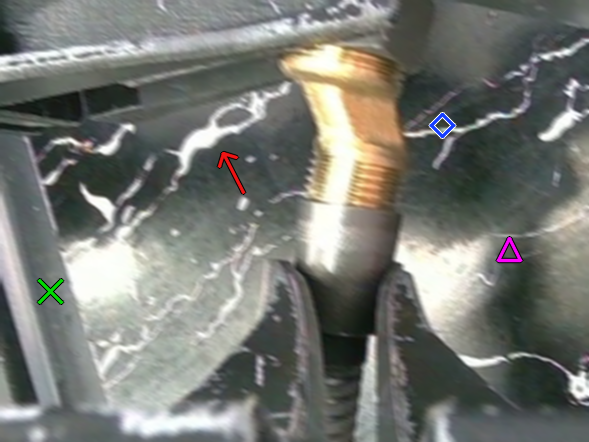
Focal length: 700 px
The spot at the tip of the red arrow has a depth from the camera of 24.3cm.
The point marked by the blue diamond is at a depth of 20.2cm.
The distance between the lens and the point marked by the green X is 28.2cm.
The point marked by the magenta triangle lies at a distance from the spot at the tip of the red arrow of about 10.6cm.
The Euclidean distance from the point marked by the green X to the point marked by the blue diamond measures 17.0cm.
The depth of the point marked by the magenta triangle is 18.6cm.
